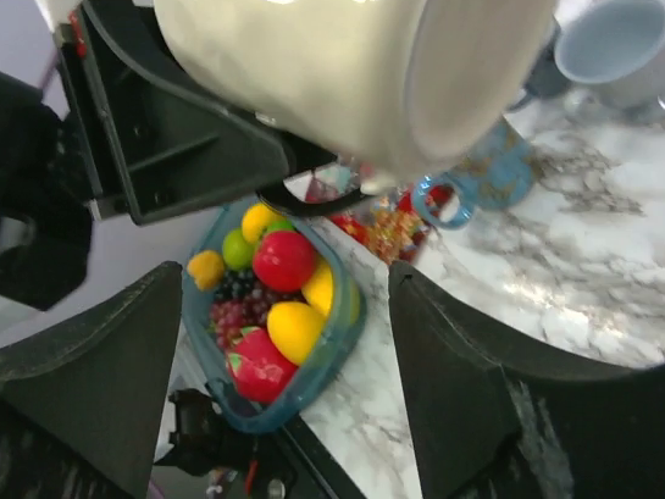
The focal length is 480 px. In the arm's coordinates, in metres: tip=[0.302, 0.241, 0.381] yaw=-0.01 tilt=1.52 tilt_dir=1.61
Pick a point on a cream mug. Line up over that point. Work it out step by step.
Cream mug: at (381, 35)
Spot straight below the gripper: (638, 431)
Offset right in the image: about 0.070 m (measured parallel to the ground, though from here the point appears left of the landing spot)
Offset up in the image: about 0.009 m
Image right, in the arm's axes = (cos(yaw), sin(yaw)) = (cos(-0.01), sin(-0.01)) = (1.000, -0.010)
Image up, in the arm's axes = (-sin(yaw), cos(yaw)) = (0.010, 1.000)
Move = offset right * image right + offset up * image up = 0.070 * (1.000, -0.010) + 0.009 * (0.010, 1.000) = (0.070, 0.008) m
New position = tip + move = (0.302, 0.241) + (0.070, 0.008) = (0.372, 0.249) m
Distance to move = sqrt(0.070^2 + 0.008^2) = 0.070 m
Lined up to begin with (within 0.02 m)? 0.070 >= 0.02, so no
